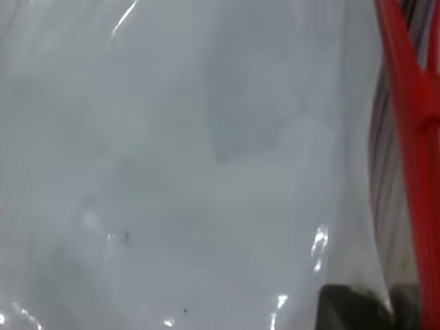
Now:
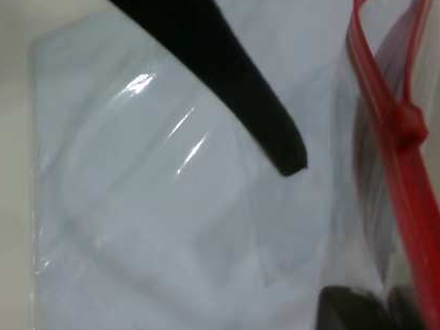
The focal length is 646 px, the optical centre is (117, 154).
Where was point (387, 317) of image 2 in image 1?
on the gripper
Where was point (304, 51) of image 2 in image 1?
out of view
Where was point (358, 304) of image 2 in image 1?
on the gripper
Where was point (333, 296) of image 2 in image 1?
on the gripper
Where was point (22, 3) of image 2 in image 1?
out of view
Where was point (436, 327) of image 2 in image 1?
on the gripper
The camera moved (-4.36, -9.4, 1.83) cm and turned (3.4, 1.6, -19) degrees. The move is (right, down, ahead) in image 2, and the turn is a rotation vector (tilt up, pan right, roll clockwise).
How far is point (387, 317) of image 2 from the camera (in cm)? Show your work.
In image 1: it moves with the camera, so can't triangulate
Depth: about 11.2 cm
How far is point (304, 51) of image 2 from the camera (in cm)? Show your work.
In image 1: out of view, so can't triangulate
Depth: about 30.8 cm
